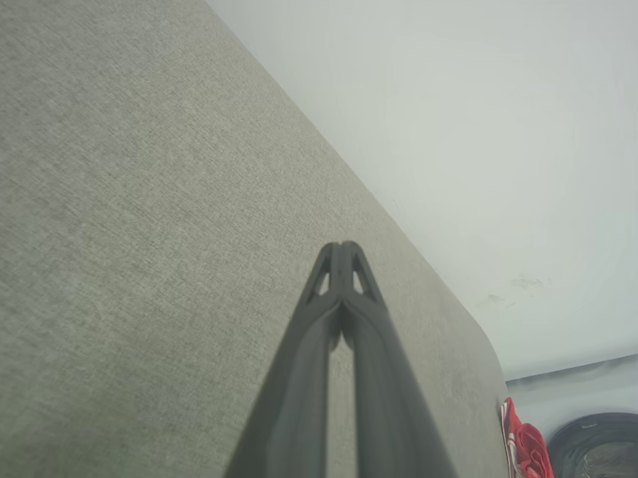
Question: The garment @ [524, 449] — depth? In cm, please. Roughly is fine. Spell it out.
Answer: forty-six centimetres

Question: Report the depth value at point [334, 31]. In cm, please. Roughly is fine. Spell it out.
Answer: fifty-one centimetres

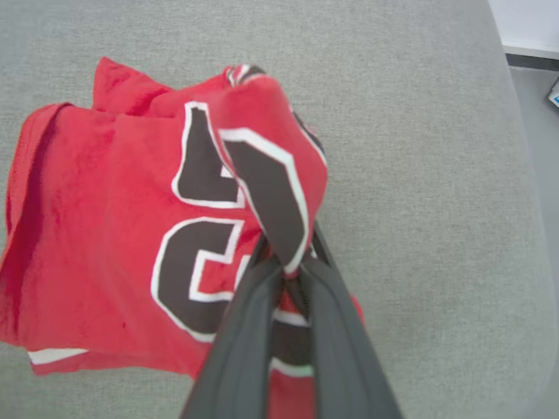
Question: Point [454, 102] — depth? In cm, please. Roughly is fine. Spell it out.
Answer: twenty-four centimetres

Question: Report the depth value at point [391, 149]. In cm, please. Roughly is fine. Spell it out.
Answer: twenty-three centimetres

